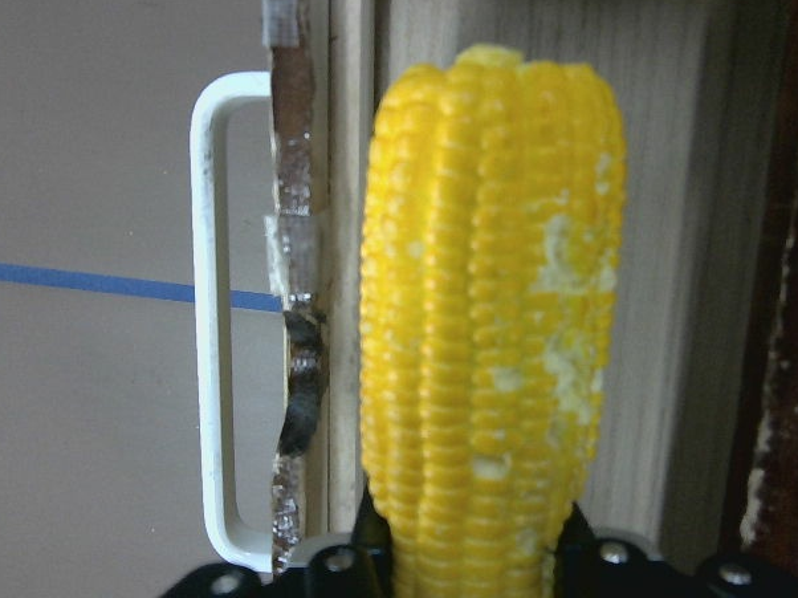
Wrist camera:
Which way should you move, and how far in each direction, so you point directly at the white handle?
a) 7 centimeters left, then 4 centimeters up b) 7 centimeters left, then 4 centimeters down c) 7 centimeters right, then 4 centimeters up d) 7 centimeters right, then 4 centimeters down
Answer: b
To aim at the corn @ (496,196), where should the TCP go, across and up or down?
a) 0 centimeters right, then 8 centimeters up b) 0 centimeters right, then 8 centimeters down
Answer: a
Question for the scene: gripper goes 3 centimeters ahead in its facing direction — is the white handle still beyond it?
a) No b) Yes
Answer: b
